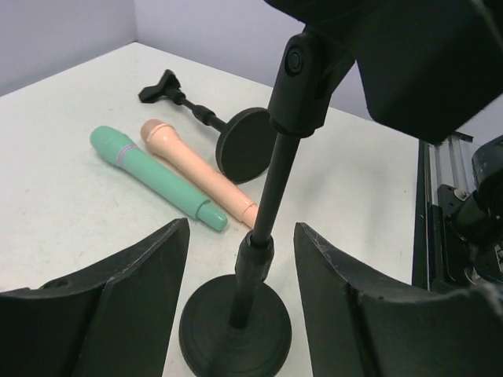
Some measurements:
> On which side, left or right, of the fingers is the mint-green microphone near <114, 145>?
It's left for the mint-green microphone near <114, 145>.
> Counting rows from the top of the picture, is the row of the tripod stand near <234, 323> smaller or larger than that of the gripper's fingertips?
The row number is larger for the tripod stand near <234, 323>.
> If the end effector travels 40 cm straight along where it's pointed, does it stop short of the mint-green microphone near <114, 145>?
no
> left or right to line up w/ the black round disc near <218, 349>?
Left, that's it.
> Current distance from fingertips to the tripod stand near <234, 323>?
Close to 17.3 cm.
